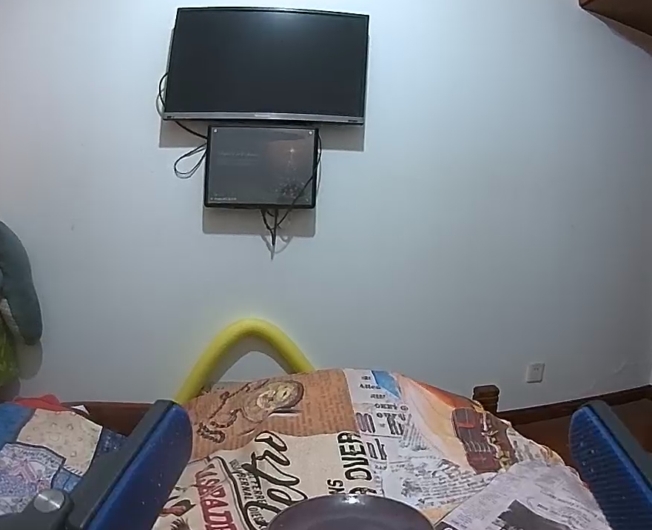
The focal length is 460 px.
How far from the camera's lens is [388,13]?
1633 mm

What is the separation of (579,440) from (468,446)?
685 mm

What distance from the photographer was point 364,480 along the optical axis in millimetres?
618

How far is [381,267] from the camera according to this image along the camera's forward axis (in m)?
1.753

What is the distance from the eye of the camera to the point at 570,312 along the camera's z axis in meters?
1.911

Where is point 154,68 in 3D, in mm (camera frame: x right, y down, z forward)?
(-674, -744, 1545)

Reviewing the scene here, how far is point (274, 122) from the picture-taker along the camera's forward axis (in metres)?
1.574

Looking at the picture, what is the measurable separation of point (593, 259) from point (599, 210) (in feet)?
0.782

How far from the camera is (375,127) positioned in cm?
168.4

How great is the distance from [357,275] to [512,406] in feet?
3.237

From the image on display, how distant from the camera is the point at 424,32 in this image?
1.661m

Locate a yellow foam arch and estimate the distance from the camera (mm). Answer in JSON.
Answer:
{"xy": [246, 330], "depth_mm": 1665}

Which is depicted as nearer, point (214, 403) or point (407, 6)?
point (214, 403)

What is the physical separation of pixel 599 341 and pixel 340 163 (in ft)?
5.066

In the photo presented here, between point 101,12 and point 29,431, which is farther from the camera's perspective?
point 101,12

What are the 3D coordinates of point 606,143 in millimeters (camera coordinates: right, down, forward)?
(1328, -598, 1833)

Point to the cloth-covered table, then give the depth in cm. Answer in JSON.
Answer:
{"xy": [306, 449], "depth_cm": 69.6}

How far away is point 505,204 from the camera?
1795mm

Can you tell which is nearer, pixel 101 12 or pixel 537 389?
pixel 101 12
